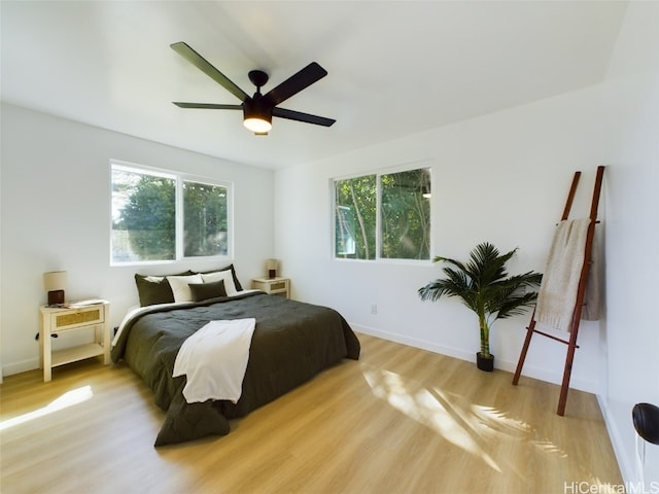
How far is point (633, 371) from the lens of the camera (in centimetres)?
131

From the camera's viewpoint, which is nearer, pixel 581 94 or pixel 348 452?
pixel 348 452

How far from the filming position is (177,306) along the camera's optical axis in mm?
3006

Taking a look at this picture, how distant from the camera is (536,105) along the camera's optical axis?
2.46 metres

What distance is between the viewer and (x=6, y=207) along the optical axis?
2525 millimetres

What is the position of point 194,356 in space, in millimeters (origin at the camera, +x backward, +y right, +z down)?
(-1901, -944, 764)

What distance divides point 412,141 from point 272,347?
274cm

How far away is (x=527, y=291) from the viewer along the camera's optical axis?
2.55 metres

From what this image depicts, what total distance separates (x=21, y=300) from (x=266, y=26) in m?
3.30

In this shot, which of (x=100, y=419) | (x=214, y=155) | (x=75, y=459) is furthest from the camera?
(x=214, y=155)

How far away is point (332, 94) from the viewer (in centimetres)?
235

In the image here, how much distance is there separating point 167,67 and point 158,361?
2.16 meters

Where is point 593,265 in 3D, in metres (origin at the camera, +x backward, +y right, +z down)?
(-2.10, 2.03, 0.14)

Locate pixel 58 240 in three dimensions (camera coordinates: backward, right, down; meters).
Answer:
(-2.80, -2.78, -0.07)

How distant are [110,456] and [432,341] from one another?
2.90 metres

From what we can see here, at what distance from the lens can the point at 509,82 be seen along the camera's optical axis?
7.18 ft

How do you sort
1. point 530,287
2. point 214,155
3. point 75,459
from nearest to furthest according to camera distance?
1. point 75,459
2. point 530,287
3. point 214,155

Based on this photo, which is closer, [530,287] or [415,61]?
[415,61]

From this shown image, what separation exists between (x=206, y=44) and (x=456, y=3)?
1.51 metres

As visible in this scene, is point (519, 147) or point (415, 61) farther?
point (519, 147)

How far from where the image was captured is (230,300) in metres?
3.39

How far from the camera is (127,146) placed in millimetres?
3270

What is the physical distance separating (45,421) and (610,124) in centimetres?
455
